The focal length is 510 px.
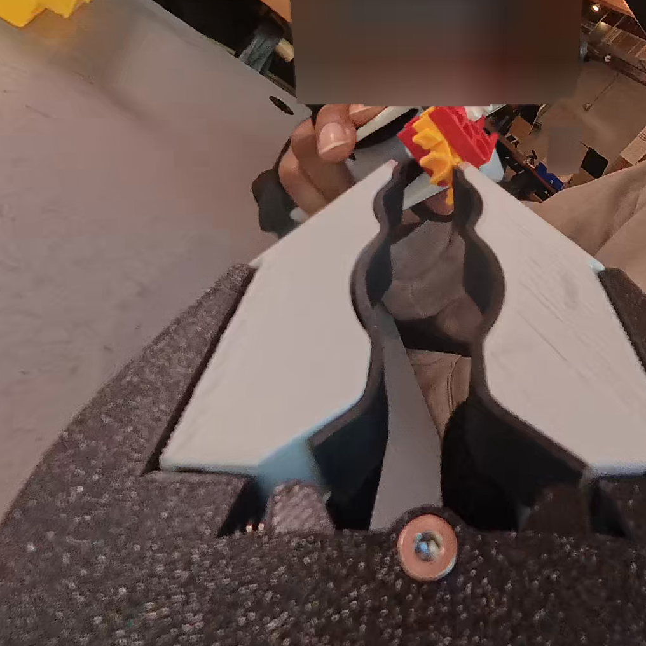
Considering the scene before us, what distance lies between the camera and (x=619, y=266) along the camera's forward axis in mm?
339

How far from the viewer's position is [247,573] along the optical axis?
0.059m

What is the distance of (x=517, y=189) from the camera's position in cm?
400.1

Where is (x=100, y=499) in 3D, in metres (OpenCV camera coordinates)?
(-0.024, 0.019, 0.072)

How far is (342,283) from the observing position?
0.307 feet

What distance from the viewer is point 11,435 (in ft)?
0.658

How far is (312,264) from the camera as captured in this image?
9.9 centimetres

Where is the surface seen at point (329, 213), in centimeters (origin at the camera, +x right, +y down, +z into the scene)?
(0.2, -2.4, 11.1)

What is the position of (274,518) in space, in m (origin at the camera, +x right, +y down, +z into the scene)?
(-0.004, 0.021, 0.066)

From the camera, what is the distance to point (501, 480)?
0.254 feet

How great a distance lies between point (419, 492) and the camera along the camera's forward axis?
0.300 metres

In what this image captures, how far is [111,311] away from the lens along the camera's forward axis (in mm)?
258
